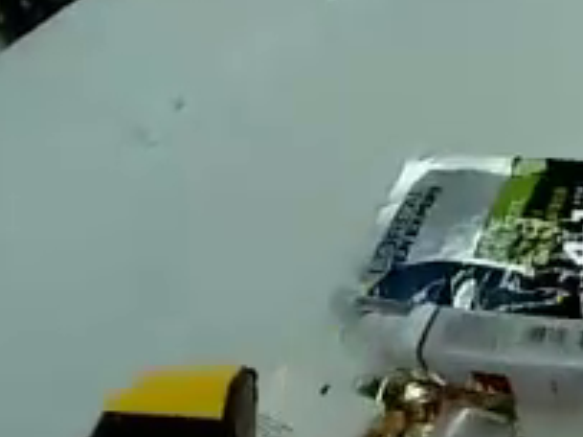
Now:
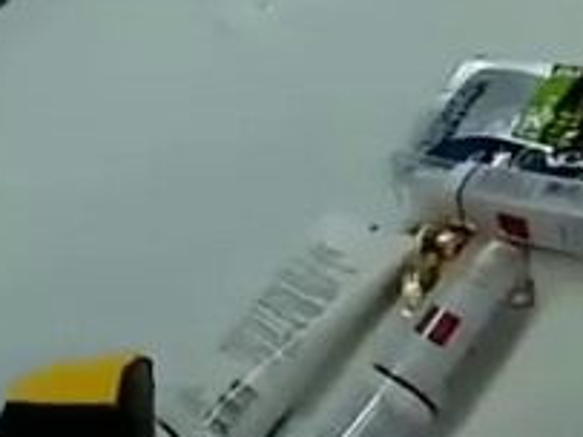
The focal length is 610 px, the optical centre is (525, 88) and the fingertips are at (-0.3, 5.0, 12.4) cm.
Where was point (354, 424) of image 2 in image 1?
out of view
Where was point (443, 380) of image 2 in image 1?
out of view
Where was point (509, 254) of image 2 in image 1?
[490, 422]
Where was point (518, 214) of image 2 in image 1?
[496, 370]
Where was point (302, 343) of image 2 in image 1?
out of view
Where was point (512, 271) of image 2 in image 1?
out of view
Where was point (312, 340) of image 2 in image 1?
out of view
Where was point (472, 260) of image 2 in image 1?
[445, 434]
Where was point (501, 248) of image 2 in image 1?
[478, 415]
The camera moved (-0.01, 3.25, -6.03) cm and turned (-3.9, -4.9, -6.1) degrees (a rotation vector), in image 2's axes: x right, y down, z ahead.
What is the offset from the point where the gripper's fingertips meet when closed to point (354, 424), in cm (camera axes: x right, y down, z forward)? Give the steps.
In image 1: out of view, so can't triangulate
Depth by eye ~ 20.9 cm
Right of the camera ~ -6.8 cm
Down from the camera ~ 13.3 cm
Offset = (right, down, depth) - fingertips = (-6.8, 13.3, 20.9) - (-0.3, 5.0, 12.4) = (-6.5, 8.3, 8.5) cm
Between the fingers? no
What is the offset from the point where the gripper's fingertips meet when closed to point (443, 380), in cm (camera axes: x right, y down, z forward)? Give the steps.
In image 1: out of view, so can't triangulate
Depth by eye ~ 22.3 cm
Right of the camera ~ -3.3 cm
Down from the camera ~ 11.7 cm
Offset = (right, down, depth) - fingertips = (-3.3, 11.7, 22.3) - (-0.3, 5.0, 12.4) = (-3.0, 6.7, 9.9) cm
Between the fingers? no
